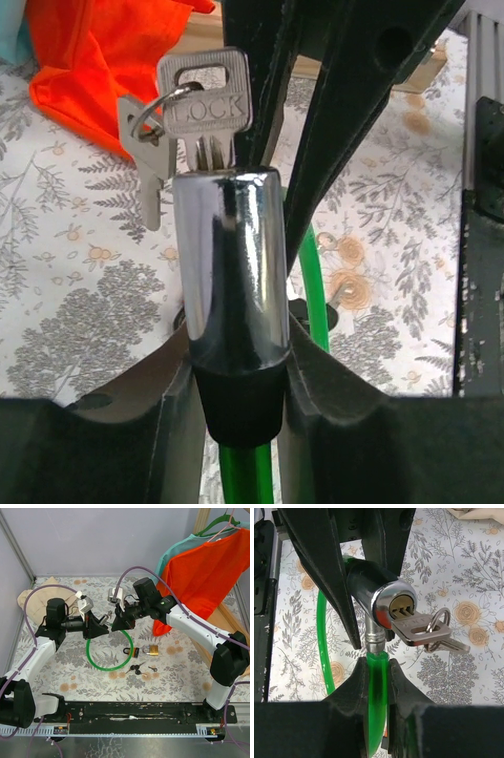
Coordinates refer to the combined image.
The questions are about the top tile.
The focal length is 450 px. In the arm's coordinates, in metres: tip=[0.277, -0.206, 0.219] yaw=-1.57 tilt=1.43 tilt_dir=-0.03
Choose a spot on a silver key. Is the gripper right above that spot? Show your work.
Silver key: at (203, 105)
Going straight down, the gripper lands at: (182, 431)
Error right in the picture ≈ -0.024 m (measured parallel to the ground, though from here the point appears right of the landing spot)
Error up in the picture ≈ 0.010 m
Picture right, in the arm's axes = (cos(yaw), sin(yaw)) = (cos(-1.57), sin(-1.57)) = (0.001, -1.000)
Picture up, in the arm's axes = (-sin(yaw), cos(yaw)) = (1.000, 0.001)
Move = error right × picture right + error up × picture up = -0.024 × (0.001, -1.000) + 0.010 × (1.000, 0.001) = (0.010, 0.024) m
New position = tip + move = (0.277, -0.206) + (0.010, 0.024) = (0.287, -0.182) m
Distance to move = √(0.010² + 0.024²) = 0.026 m
Lined up (within 0.02 m)? 0.026 ≥ 0.02, so no
